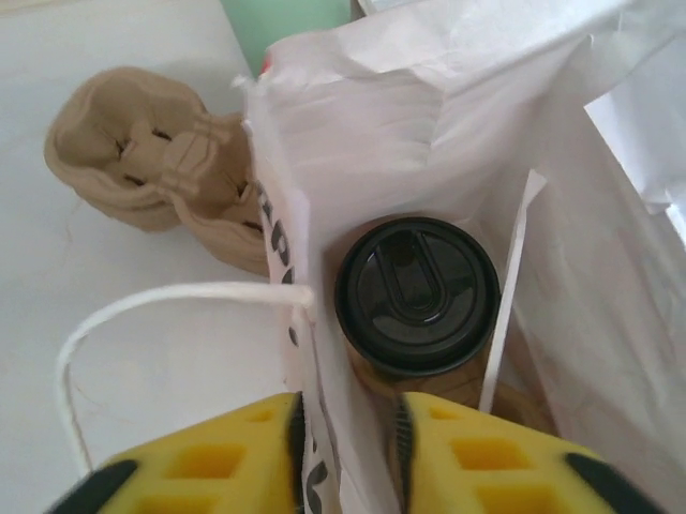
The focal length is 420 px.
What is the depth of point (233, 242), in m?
0.274
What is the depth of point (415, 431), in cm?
7.5
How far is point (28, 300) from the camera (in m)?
0.378
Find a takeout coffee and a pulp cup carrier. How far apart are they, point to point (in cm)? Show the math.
Takeout coffee: pixel (417, 295), depth ≈ 21.8 cm
Pulp cup carrier: pixel (161, 171), depth ≈ 29.9 cm
Difference across the image ≈ 18.6 cm
Depth difference = 29.9 - 21.8 = 8.1 cm
Straight-line distance = sqrt(difference across the image^2 + depth difference^2) = sqrt(18.6^2 + 8.1^2) = 20.3 cm
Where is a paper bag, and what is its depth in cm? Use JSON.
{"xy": [363, 129], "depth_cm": 14.1}
